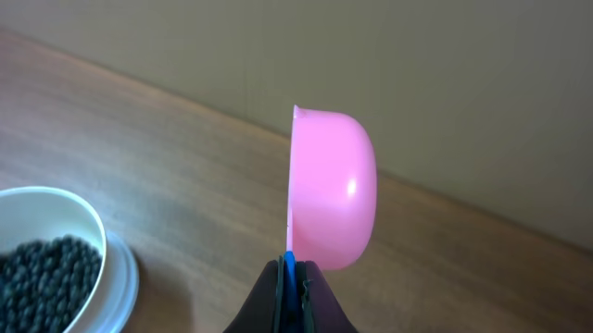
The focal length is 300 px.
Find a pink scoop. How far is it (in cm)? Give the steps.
Location: (332, 183)
Edge pixels: (289, 186), (376, 191)
Apparent span = √((376 − 289)² + (191 − 186)²) = 87 px
Actual span ≈ 3.5 cm
Depth = focal length × actual span ÷ apparent span = 300 × 3.5 ÷ 87 = 12.1 cm
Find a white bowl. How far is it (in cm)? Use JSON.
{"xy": [46, 213], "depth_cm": 30.2}
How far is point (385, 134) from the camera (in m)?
0.414
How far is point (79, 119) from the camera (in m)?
0.471
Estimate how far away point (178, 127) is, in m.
0.482
